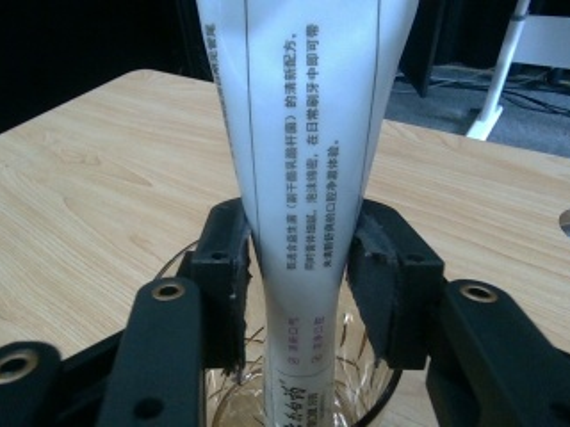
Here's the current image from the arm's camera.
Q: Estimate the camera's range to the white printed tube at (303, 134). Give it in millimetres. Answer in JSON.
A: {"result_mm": 73}
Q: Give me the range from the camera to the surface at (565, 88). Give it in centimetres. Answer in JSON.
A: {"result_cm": 172.6}
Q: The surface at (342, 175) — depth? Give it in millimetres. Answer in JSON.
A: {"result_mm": 78}
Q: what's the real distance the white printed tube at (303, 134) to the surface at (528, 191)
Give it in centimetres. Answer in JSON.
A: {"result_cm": 29.5}
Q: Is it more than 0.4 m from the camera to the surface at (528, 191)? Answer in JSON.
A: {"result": false}
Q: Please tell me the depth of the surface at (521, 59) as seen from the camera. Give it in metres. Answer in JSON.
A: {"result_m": 1.399}
